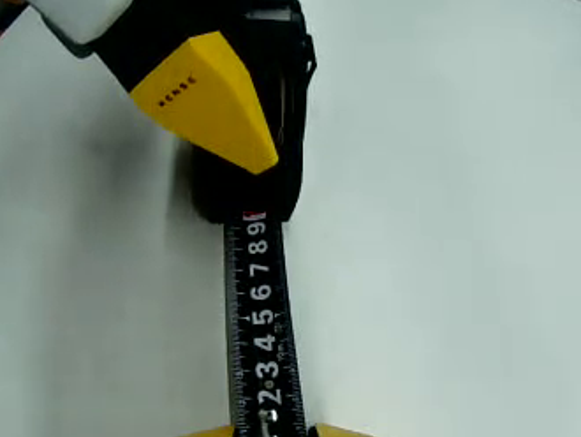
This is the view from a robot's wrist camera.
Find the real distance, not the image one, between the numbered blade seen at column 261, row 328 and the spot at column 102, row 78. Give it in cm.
21.0 centimeters.
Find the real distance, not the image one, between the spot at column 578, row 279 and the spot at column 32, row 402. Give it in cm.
26.9 centimeters.
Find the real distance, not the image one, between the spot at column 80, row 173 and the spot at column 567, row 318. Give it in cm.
26.4 centimeters.
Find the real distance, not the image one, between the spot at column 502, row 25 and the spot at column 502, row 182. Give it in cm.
24.6 centimeters.
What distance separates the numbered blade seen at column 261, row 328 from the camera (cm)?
12.4 centimeters.
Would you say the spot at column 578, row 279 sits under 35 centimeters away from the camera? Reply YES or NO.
YES.
